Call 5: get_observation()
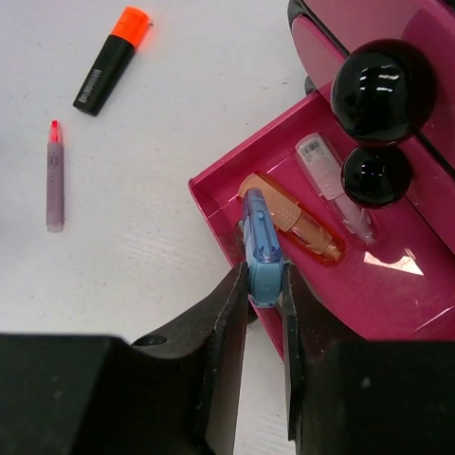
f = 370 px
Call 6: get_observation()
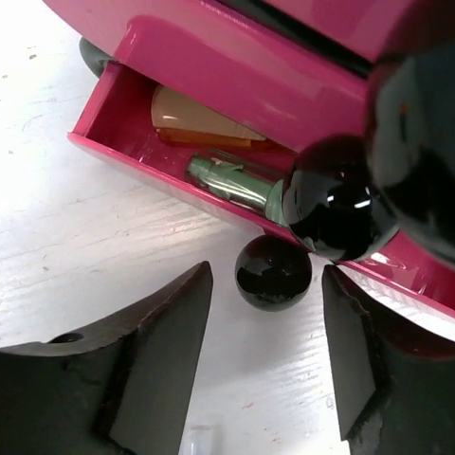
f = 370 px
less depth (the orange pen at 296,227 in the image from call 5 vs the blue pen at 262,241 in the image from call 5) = blue pen
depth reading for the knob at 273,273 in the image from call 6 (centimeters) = 13.5
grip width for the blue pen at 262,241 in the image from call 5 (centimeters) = 1.4
